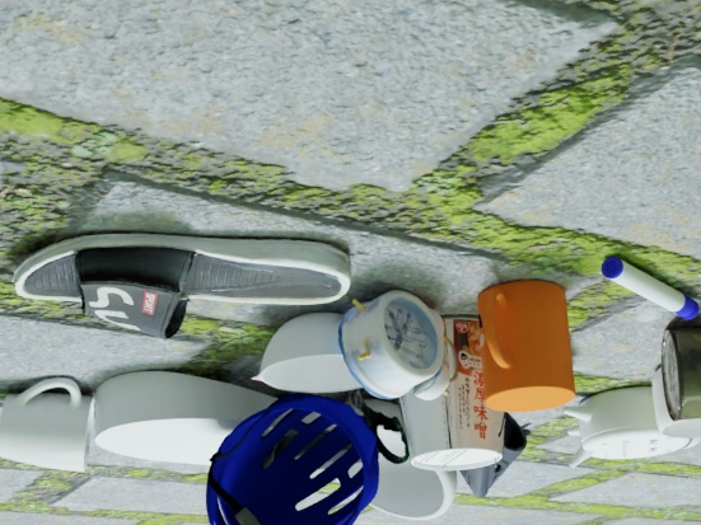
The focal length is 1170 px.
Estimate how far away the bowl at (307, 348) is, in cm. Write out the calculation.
Edges: (253, 379), (356, 380)
Physical span parallel to the image plane ~ 9.3 cm
Span in pixels = sqrt((356 - 253)**2 + (380 - 379)**2) = 103 px
Distance = focal length * physical span / span in pixels = 1170 * 9.3 / 103 = 105.6 cm
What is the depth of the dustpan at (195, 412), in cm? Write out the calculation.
Edges: (98, 386), (260, 411)
Physical span parallel to the image plane ~ 17.9 cm
Span in pixels = sqrt((260 - 98)**2 + (411 - 386)**2) = 164 px
Distance = focal length * physical span / span in pixels = 1170 * 17.9 / 164 = 127.7 cm
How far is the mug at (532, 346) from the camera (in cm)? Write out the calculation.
Edges: (527, 279), (527, 411)
Physical span parallel to the image plane ~ 11.3 cm
Span in pixels = 411 - 279 = 132 px
Distance = focal length * physical span / span in pixels = 1170 * 11.3 / 132 = 100.2 cm
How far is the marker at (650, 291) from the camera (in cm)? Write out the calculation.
Edges: (602, 262), (698, 314)
Physical span parallel to the image plane ~ 9.4 cm
Span in pixels = sqrt((698 - 602)**2 + (314 - 262)**2) = 109 px
Distance = focal length * physical span / span in pixels = 1170 * 9.4 / 109 = 100.9 cm
